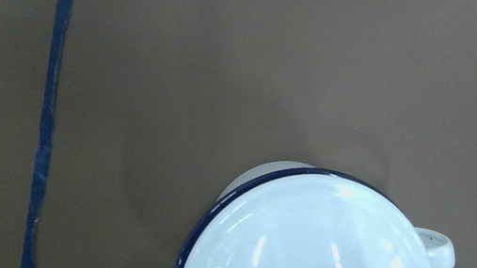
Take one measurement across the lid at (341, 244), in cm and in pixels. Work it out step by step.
Real size ≈ 13.3 cm
Endpoints: (184, 244), (452, 244)
Apparent size = 452 − 184 = 268 px
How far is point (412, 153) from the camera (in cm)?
28.7
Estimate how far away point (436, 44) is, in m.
0.289
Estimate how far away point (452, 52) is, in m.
0.290
